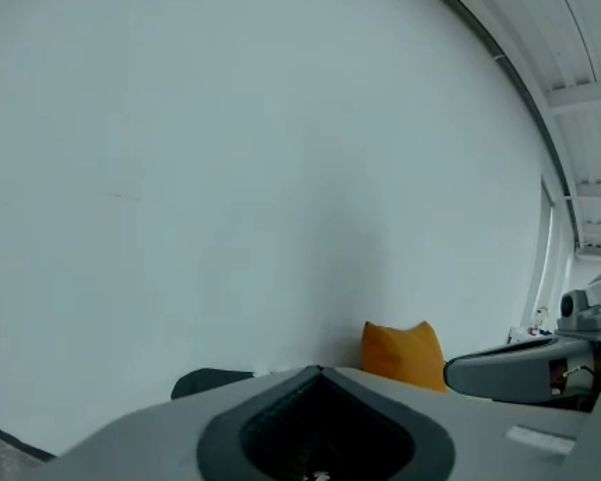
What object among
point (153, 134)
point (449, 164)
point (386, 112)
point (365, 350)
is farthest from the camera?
point (449, 164)

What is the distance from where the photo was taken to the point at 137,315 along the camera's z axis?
1.298 feet

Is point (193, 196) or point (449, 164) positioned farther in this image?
point (449, 164)

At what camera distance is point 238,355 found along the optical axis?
469mm

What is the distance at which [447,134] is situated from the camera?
2.322ft

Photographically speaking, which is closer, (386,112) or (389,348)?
(389,348)

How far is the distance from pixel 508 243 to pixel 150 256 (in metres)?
1.649

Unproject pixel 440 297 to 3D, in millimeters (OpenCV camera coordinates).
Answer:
(553, 215, 707)

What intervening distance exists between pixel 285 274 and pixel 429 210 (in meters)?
0.553

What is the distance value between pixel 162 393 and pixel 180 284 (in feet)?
0.963

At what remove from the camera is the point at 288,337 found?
51.2cm

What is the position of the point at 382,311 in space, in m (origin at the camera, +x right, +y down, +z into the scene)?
(0.258, 0.222, 0.611)

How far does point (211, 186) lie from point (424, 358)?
685 millimetres

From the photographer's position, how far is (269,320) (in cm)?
49.6

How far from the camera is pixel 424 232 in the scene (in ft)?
2.174

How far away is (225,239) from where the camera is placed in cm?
46.4

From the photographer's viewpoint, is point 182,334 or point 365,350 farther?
point 365,350

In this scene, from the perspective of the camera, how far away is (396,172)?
616 mm

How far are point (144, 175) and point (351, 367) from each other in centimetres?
75.2

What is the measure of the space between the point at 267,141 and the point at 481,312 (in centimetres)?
123.9

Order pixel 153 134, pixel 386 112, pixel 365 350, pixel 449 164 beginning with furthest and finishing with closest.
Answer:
1. pixel 449 164
2. pixel 386 112
3. pixel 365 350
4. pixel 153 134

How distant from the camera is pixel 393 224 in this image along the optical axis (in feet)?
2.020

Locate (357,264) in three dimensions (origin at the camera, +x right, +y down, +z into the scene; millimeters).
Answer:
(159, 68, 576)
